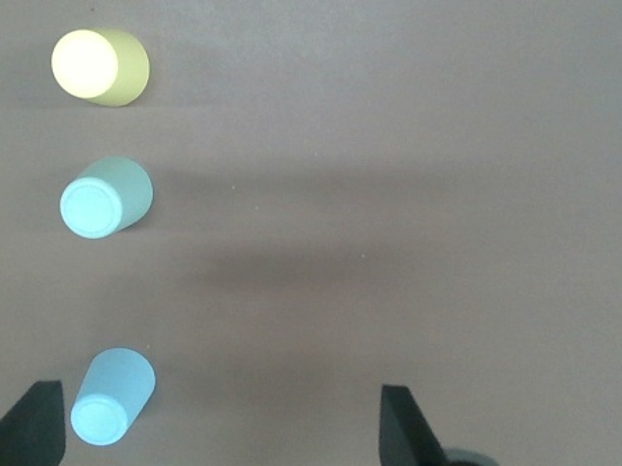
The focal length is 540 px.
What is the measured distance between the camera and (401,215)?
571 millimetres

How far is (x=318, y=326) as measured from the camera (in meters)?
0.596

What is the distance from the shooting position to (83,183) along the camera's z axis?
454 mm

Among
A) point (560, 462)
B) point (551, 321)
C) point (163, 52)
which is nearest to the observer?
point (163, 52)

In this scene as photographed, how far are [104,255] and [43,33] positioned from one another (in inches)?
9.20

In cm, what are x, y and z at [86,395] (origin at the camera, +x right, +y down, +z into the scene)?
(-20.1, 14.6, 47.2)

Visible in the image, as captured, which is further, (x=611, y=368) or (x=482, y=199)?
(x=611, y=368)

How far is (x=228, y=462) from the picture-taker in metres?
0.633

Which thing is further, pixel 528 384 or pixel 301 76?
pixel 528 384

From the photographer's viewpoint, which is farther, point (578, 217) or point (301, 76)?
point (578, 217)

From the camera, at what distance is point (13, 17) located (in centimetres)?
48.9

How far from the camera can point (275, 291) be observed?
1.911ft

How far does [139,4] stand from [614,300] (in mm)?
585

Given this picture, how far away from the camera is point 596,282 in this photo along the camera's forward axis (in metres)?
0.606

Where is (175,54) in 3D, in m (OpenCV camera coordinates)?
(-0.134, -0.176, 0.511)

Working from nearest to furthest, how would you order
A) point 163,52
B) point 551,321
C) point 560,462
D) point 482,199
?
point 163,52, point 482,199, point 551,321, point 560,462

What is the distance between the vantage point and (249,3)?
50.4 cm

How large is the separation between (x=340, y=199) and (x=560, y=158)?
22.7 centimetres

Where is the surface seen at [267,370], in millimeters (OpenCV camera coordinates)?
(-50, 153, 606)

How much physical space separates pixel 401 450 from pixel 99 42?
0.415m

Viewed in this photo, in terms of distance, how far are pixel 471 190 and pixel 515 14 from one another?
17.7 centimetres

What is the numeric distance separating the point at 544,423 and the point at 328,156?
398 millimetres

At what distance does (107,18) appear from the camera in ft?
1.630
